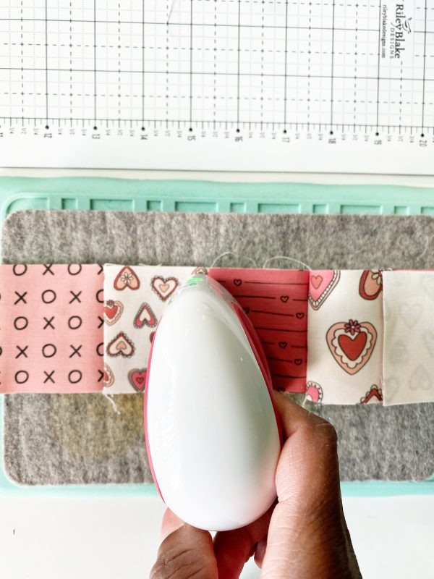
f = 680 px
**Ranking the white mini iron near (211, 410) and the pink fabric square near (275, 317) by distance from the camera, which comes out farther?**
The pink fabric square.

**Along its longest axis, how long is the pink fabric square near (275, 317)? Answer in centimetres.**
6.9 centimetres.

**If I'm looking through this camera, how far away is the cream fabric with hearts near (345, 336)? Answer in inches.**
14.0 inches.

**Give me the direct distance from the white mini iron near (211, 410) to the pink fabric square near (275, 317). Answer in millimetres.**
97 millimetres.

